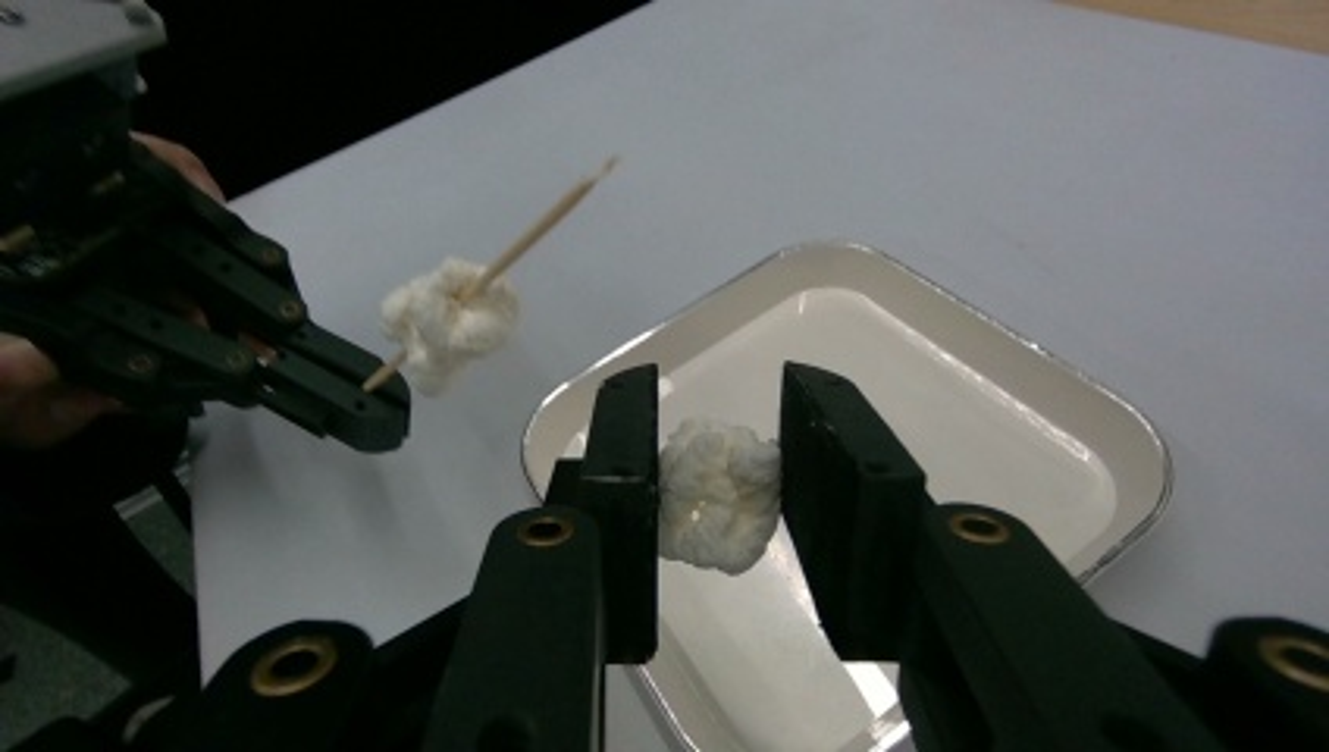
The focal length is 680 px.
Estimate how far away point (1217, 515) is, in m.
0.180
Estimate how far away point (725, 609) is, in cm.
19.3
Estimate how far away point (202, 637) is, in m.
0.232
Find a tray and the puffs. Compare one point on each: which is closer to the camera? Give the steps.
Tray: at (1098, 412), depth ≈ 19.1 cm
Puffs: at (719, 496), depth ≈ 9.2 cm
Compare the depths: 9.2 < 19.1
Answer: puffs
